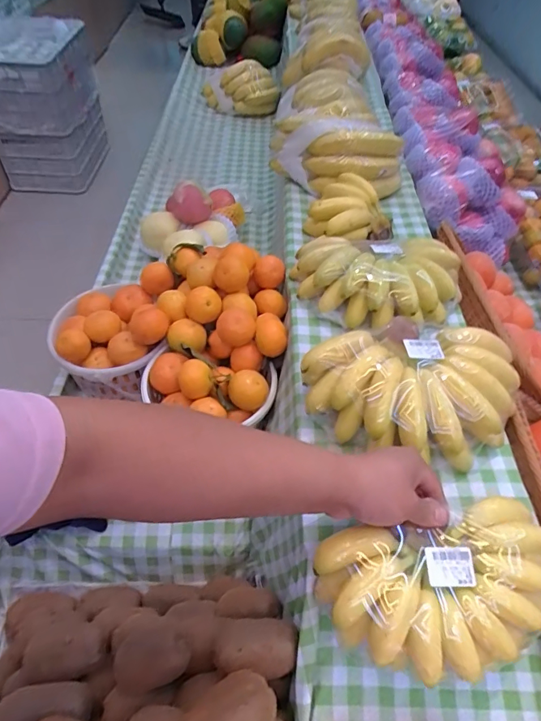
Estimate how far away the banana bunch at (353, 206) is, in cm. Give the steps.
Endpoints: (303, 226), (391, 226)
Actual size ≈ 13.0 cm
Size in pixels = 391 - 303 = 88 px
Focal length ≈ 450 px
Distance from the camera = focal length * actual size / size in pixels = 450 * 13.0 / 88 = 66.5 cm
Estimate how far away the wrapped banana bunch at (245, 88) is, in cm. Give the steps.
Endpoints: (201, 90), (280, 89)
Actual size ≈ 16.7 cm
Size in pixels = sqrt((280 - 201)^2 + (90 - 89)^2) = 79 px
Distance from the camera = focal length * actual size / size in pixels = 450 * 16.7 / 79 = 95.1 cm
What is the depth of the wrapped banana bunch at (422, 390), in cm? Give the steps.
Endpoints: (302, 358), (515, 410)
Actual size ≈ 23.2 cm
Size in pixels = sqrt((515 - 302)^2 + (410 - 358)^2) = 219 px
Distance from the camera = focal length * actual size / size in pixels = 450 * 23.2 / 219 = 47.7 cm
